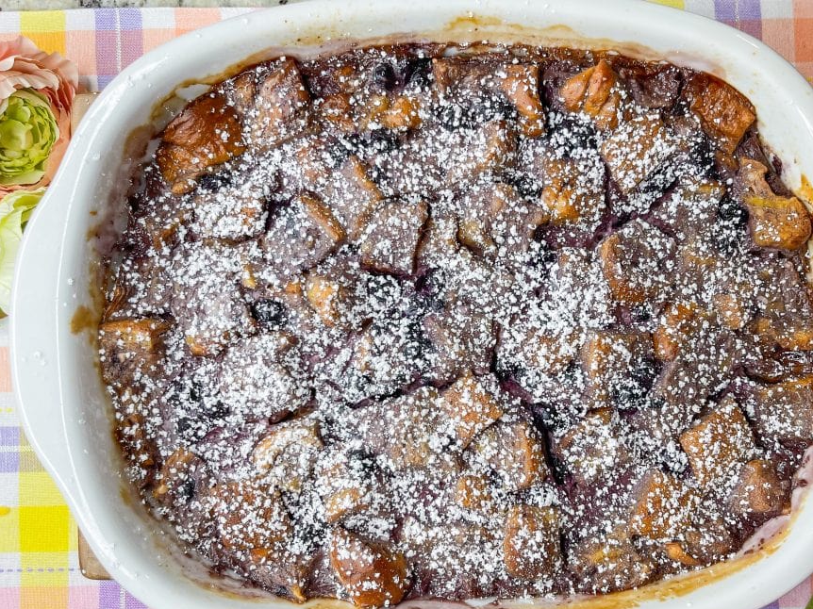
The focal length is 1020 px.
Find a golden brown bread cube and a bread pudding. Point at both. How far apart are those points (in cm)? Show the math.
Golden brown bread cube: at (199, 141), depth ≈ 42.0 cm
Bread pudding: at (463, 322), depth ≈ 42.3 cm
Offset across the image ≈ 13.2 cm
Depth offset = 42.3 − 42.0 = 0.3 cm
Straight-line distance = √(offset across the image² + depth offset²) = √(13.2² + 0.3²) = 13.2 cm
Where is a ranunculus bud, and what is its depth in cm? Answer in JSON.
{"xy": [6, 240], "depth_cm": 44.6}
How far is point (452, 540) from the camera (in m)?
0.432
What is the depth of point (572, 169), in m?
0.421
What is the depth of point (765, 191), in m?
0.430
